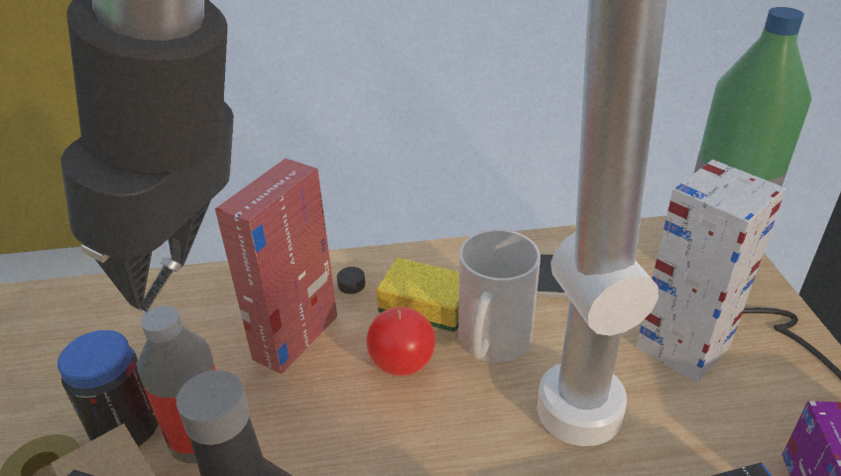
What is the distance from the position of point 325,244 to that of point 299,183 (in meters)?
0.093

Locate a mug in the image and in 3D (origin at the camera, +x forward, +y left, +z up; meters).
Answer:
[497,295], at (0.679, -0.074, -0.055)

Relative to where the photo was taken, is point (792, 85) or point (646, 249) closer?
point (792, 85)

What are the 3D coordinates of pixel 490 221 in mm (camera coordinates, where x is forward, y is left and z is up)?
(1950, -192, 45)

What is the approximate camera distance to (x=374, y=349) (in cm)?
69.7

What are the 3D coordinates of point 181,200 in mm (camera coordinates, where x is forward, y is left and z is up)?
(376, 126, 20)

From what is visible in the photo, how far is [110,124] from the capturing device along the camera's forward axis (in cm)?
32.6

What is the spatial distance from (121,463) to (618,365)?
473 mm

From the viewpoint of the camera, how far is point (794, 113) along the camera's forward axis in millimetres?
670

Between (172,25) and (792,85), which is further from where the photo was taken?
(792,85)

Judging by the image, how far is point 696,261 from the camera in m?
0.641

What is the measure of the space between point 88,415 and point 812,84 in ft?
8.762

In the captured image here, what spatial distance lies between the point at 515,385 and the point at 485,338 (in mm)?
55

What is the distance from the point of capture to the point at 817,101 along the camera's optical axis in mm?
2452

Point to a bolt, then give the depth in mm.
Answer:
(160, 281), 450 mm

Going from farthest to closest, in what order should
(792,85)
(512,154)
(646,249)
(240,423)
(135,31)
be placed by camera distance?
(512,154) → (646,249) → (792,85) → (240,423) → (135,31)

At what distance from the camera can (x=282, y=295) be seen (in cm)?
68.8

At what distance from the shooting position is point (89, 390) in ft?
1.980

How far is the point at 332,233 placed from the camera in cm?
192.5
